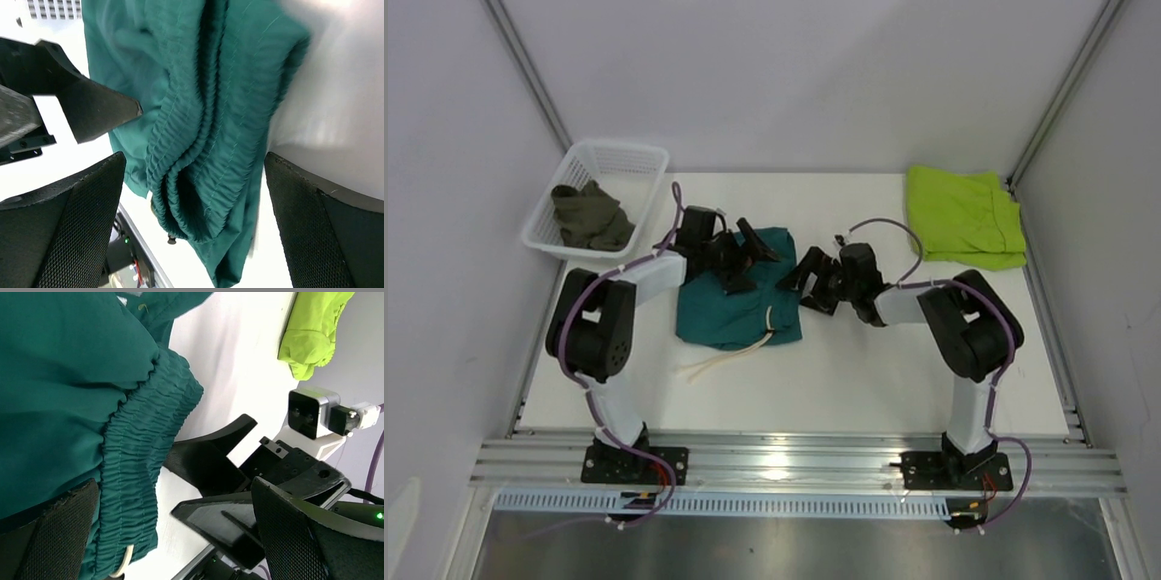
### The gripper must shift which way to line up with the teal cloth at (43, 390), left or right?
left

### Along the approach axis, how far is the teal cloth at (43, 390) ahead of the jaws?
1.0 cm

